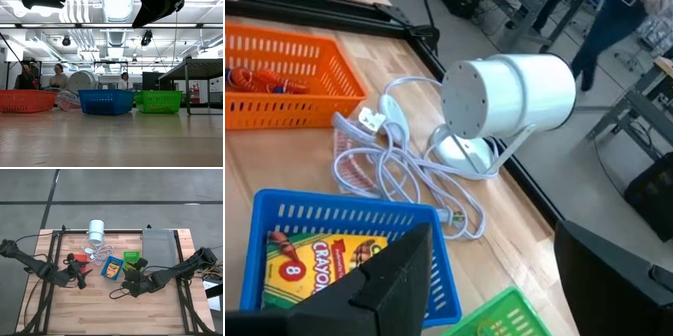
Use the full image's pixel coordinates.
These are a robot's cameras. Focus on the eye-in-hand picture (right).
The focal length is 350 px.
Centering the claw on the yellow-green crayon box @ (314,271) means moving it 0.128 metres to the left and 0.099 metres down.
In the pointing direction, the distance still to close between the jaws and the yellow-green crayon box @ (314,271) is 0.124 metres.
